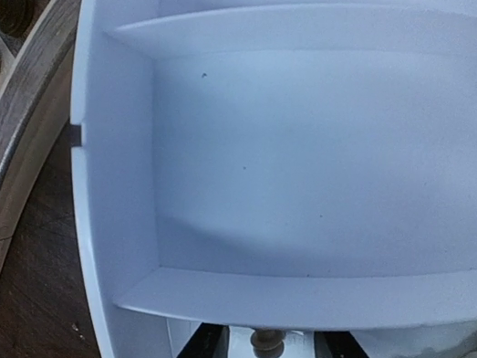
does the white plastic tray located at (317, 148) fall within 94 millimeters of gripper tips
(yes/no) Yes
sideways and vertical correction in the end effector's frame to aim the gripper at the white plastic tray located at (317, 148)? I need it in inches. Right: 0.6 inches / up: 2.0 inches
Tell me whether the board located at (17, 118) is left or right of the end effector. Left
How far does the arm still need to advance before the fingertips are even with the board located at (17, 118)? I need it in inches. 1.1 inches
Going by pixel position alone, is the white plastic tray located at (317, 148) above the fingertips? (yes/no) Yes
